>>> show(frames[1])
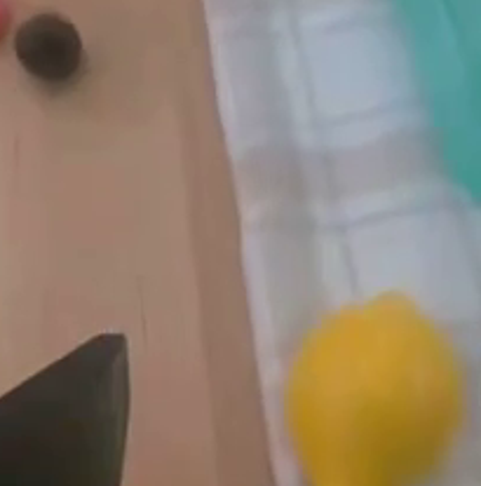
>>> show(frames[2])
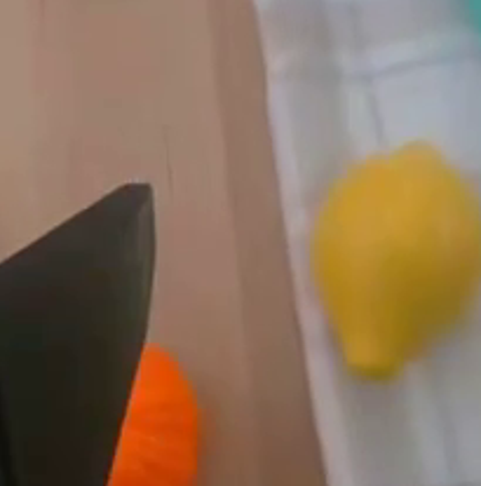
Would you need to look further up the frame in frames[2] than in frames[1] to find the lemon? yes
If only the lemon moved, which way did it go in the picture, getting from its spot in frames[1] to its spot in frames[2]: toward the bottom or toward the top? toward the top
